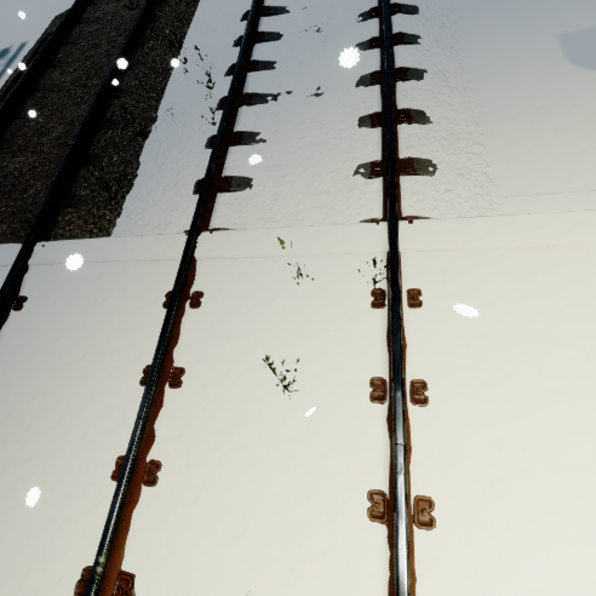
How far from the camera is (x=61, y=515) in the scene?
312 cm

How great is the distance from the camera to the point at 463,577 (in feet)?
8.22

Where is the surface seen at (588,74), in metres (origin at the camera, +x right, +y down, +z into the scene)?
(3.32, -2.58, 4.60)

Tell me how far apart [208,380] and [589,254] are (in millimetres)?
3359

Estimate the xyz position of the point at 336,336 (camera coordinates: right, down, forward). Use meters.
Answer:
(0.32, 0.33, 3.40)

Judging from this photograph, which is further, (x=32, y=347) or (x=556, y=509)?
(x=32, y=347)

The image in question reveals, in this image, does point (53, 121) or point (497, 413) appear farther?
point (53, 121)

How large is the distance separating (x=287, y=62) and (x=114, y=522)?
19.8 feet

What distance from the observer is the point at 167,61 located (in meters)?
6.69

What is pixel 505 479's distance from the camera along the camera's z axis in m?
2.70

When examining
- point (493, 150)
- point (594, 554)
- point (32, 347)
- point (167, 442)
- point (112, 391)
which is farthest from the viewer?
point (493, 150)

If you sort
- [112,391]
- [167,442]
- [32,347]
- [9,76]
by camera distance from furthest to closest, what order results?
1. [9,76]
2. [32,347]
3. [112,391]
4. [167,442]

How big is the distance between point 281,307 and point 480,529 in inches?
86.2

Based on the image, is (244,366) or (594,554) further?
(244,366)

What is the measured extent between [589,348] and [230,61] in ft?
19.7

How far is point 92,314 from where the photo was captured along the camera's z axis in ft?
13.3

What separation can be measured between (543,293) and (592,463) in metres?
1.25

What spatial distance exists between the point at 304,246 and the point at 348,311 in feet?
2.77

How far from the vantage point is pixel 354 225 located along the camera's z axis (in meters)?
3.88

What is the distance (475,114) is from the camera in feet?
15.0

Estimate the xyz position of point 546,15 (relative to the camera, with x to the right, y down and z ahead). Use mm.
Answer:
(3281, -3754, 5244)

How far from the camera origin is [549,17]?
522cm

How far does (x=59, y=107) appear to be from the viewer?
658 cm
